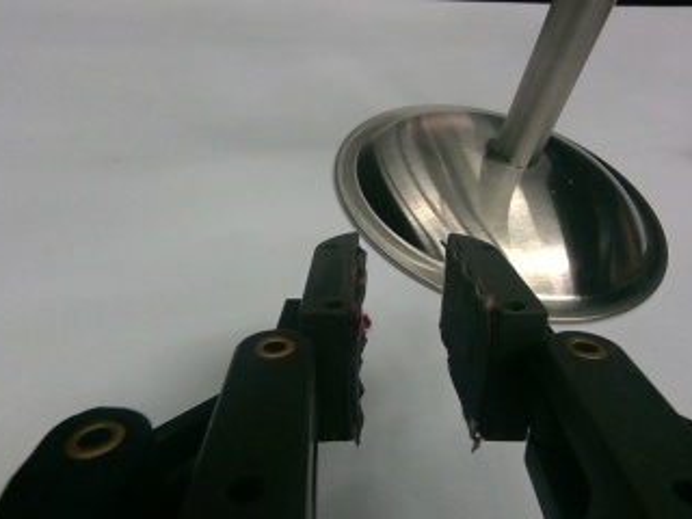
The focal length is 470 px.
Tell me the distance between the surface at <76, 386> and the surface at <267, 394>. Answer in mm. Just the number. 88
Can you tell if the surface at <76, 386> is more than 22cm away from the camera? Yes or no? no
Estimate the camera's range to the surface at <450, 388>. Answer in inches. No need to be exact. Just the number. 5
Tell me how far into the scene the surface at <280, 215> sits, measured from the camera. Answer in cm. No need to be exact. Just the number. 18
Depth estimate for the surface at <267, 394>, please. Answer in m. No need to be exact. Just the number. 0.06
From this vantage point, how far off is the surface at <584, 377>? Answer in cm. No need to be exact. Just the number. 6
